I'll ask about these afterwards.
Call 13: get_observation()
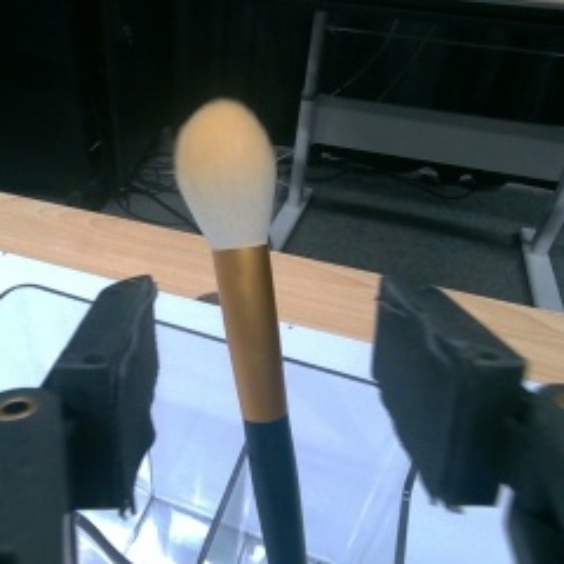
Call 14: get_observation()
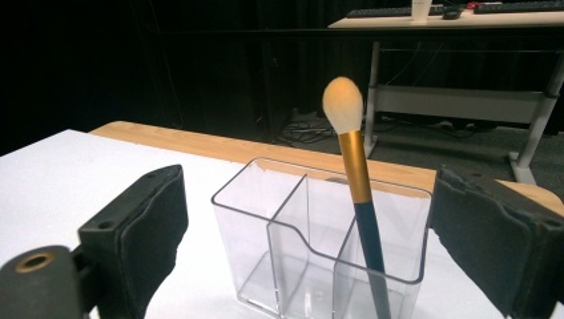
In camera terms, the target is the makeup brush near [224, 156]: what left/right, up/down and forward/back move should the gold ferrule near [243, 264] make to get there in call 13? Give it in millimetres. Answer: left 5 mm / up 25 mm / back 7 mm
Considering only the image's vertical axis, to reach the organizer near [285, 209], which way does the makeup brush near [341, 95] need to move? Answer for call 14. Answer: down
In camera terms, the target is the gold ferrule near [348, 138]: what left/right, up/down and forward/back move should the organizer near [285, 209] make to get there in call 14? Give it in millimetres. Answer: right 40 mm / up 45 mm / back 2 mm
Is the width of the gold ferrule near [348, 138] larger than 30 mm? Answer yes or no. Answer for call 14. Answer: no
